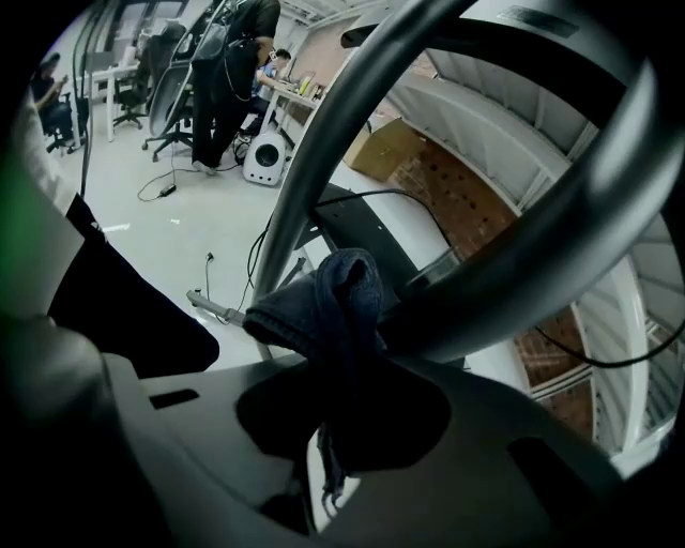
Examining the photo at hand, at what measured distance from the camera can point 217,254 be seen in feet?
2.36

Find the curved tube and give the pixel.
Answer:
[502,237]

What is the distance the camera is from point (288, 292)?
0.09 metres

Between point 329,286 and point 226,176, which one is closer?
point 329,286

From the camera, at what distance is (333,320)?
0.252ft

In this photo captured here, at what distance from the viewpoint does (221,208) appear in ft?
2.93

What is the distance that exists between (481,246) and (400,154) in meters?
0.68

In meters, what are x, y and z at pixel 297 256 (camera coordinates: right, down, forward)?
(-0.298, -0.086, 0.965)

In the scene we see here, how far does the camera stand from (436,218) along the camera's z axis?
940 millimetres

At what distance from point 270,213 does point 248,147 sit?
0.65m

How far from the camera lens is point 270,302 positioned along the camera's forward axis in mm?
86

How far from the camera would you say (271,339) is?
3.31 inches

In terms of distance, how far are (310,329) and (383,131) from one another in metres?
0.63

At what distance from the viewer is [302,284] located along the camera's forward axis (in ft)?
0.31

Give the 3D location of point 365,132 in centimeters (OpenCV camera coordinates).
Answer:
(6.9, -48.5, 46.5)

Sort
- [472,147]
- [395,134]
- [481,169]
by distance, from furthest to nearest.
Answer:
[481,169] > [472,147] > [395,134]

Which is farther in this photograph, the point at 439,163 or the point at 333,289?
the point at 439,163

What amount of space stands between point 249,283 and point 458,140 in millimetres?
1296

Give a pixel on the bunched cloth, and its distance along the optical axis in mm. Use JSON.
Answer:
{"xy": [333, 300], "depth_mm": 80}
